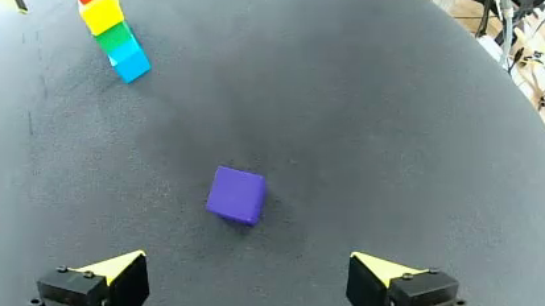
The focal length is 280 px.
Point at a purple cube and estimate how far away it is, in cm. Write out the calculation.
Position in the image: (236, 195)
Opposite edges: (211, 188), (264, 204)
Apparent size = √((264 - 211)² + (204 - 188)²) = 55 px
Actual size ≈ 3.5 cm
Distance = focal length × actual size / apparent size = 280 × 3.5 / 55 = 17.8 cm
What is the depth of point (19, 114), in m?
0.267
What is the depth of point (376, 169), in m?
0.197
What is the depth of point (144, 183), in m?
0.214
